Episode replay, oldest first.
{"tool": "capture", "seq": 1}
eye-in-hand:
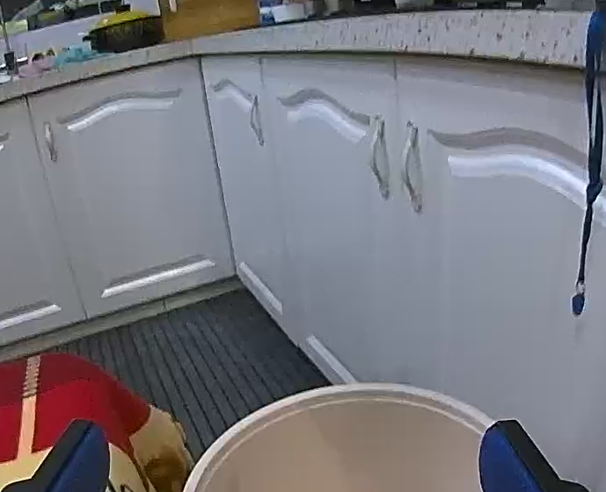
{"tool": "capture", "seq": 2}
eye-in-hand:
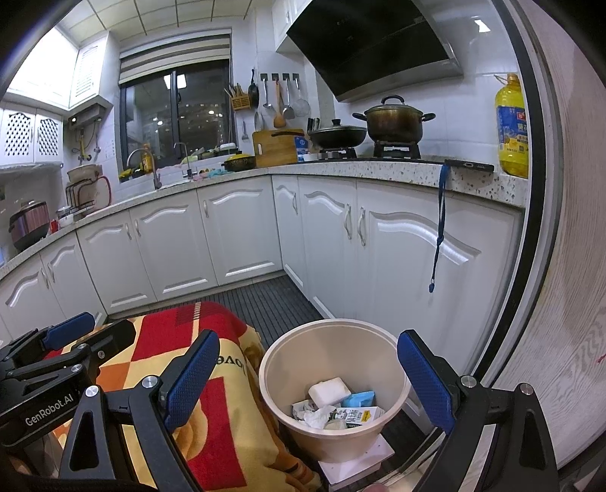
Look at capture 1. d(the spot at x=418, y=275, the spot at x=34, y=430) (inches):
19.5
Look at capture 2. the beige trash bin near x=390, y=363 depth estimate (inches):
16.4
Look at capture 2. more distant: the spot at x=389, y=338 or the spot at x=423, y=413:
spot at x=423, y=413
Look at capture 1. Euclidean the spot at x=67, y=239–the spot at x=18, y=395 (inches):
41.0
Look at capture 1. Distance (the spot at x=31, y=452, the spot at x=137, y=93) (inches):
45.3
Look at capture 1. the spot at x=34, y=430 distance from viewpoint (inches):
14.1
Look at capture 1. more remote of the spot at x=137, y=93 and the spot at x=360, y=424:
spot at x=137, y=93
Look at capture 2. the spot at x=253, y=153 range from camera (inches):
64.8
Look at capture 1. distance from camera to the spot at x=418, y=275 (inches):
27.3
